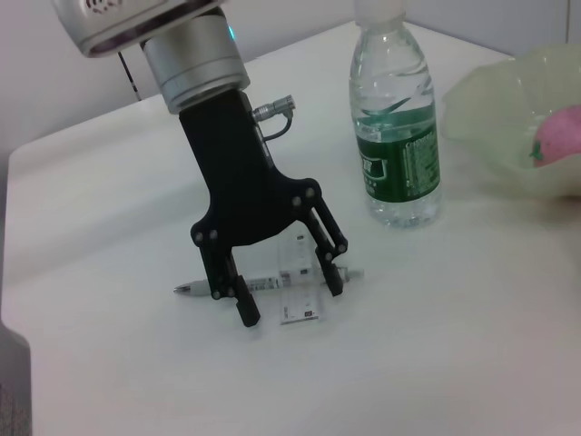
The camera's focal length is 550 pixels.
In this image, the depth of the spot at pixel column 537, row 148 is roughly 41.8 cm.
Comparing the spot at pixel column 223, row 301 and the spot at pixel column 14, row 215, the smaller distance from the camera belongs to the spot at pixel column 223, row 301.
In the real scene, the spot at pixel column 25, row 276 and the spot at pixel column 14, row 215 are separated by 13.4 cm, point to point.
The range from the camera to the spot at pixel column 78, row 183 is 63.6 cm.
